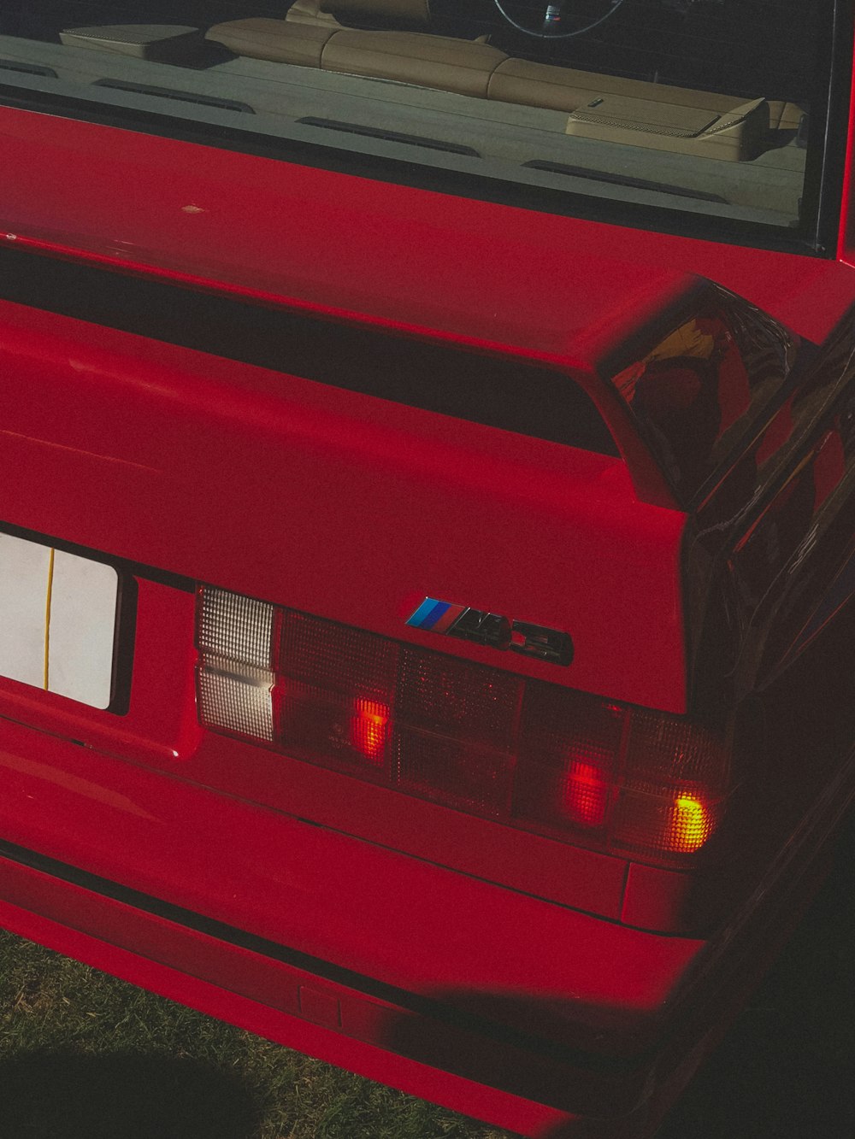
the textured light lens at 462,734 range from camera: 151.9 cm
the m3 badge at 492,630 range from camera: 144.3 cm
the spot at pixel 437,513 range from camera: 143.7 cm
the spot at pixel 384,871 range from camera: 157.3 cm
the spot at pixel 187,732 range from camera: 163.0 cm
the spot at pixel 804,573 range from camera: 156.9 cm
